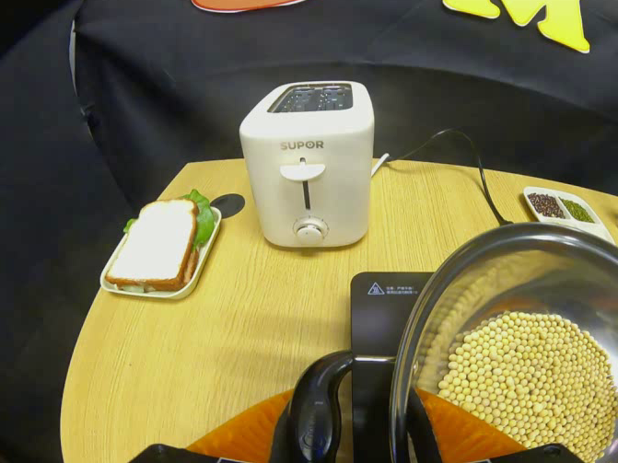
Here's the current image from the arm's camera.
What's the camera-distance offset of the spot at pixel <325, 387> beyond the spot at pixel <401, 420>? Reply in plain English. Depth difference is 2.0cm.
Please report the distance between the lens and the spot at pixel <449, 75>. Reply in plain English. Estimated at 39.4cm.
How far does the spot at pixel <169, 164> lie from the point of view of this shot? Reply in plain English. It's about 56.0cm away.
Estimate the camera's range to the spot at pixel <216, 337>. Reply in plain English. 24.2cm, roughly.
The spot at pixel <325, 387> is how far from the spot at pixel <169, 164>? Reply in plain English. Around 59.2cm, point to point.
From the viewpoint of this shot, is the spot at pixel <186, 374> under 30cm away? Write 1 for yes and 0 for no. 1
